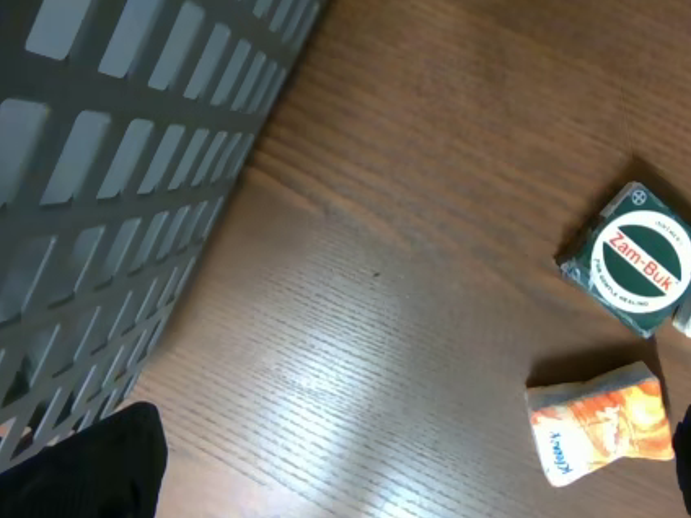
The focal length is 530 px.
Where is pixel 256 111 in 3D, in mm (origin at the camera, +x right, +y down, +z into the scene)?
(-46, -78, 288)

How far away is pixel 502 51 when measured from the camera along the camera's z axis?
0.293 meters

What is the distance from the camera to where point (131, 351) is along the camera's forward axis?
0.289 m

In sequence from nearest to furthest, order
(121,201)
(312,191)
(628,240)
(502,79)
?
(121,201) → (628,240) → (502,79) → (312,191)

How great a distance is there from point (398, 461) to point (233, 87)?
0.792 feet

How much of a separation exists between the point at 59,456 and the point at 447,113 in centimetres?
26.9

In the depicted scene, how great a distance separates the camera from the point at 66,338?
204 millimetres

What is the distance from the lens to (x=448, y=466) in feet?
1.083

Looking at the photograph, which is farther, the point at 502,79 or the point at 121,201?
the point at 502,79

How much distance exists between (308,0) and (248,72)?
0.058 metres

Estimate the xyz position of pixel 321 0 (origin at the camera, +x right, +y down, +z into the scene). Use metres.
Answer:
(-0.012, -0.141, 0.290)

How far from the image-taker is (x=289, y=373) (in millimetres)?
343

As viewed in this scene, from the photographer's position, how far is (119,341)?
0.869 ft

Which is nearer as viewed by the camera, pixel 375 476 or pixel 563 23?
pixel 563 23

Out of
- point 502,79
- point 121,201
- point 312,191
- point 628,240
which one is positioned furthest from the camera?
point 312,191

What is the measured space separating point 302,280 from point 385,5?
0.171 meters

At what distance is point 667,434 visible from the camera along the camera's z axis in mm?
271

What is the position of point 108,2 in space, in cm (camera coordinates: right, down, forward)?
(-5.5, -6.0, 13.0)

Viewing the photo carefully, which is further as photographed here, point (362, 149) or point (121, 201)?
point (362, 149)

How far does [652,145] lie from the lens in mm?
282

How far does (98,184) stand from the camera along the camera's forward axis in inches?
6.70

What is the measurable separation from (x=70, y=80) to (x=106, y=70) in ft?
0.043

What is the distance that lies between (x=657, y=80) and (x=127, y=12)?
27.2 centimetres
